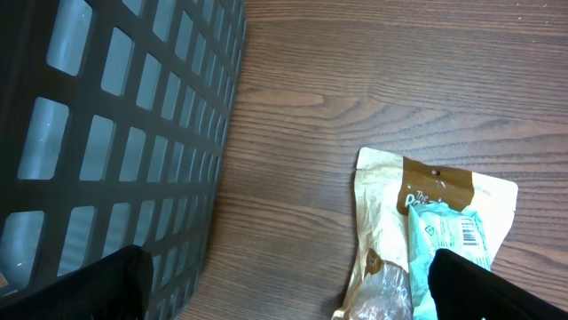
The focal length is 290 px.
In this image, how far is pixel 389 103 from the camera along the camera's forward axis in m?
0.306

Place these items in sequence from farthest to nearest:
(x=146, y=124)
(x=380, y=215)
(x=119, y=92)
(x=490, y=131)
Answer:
1. (x=490, y=131)
2. (x=380, y=215)
3. (x=146, y=124)
4. (x=119, y=92)

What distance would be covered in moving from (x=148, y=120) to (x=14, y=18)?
0.069m

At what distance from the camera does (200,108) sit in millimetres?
206

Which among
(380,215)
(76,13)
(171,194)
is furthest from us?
(380,215)

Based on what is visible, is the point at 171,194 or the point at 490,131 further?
the point at 490,131

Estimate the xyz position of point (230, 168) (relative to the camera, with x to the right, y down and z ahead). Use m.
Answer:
(-0.062, 0.009, 0.325)

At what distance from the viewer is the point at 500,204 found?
10.85 inches

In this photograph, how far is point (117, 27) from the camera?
0.111 m

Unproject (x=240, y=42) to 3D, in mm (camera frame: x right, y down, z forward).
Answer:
(-45, -118, 286)

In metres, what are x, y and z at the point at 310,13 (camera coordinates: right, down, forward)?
(0.029, -0.168, 0.329)

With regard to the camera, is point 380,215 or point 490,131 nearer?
point 380,215

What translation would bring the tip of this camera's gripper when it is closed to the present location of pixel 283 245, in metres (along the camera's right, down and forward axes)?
(-0.001, 0.057, 0.213)

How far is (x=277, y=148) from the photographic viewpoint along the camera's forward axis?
12.55 inches

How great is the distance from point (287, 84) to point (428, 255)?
0.717ft

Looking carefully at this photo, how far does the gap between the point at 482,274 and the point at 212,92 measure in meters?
0.203

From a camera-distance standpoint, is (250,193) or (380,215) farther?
(250,193)

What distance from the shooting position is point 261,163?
1.050ft

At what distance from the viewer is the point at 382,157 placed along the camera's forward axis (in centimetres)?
29.4

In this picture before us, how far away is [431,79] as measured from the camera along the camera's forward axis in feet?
0.990

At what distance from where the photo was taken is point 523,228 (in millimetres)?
276

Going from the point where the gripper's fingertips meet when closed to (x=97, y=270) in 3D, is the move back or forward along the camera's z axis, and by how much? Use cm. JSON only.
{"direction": "back", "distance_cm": 2.1}

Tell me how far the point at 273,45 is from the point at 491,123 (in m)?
0.245

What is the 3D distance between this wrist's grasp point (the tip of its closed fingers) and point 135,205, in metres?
0.090

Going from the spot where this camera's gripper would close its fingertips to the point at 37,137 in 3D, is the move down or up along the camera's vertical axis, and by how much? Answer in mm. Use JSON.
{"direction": "up", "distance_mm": 41}

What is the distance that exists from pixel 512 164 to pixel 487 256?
0.099 m

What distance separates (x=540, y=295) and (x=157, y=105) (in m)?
0.363
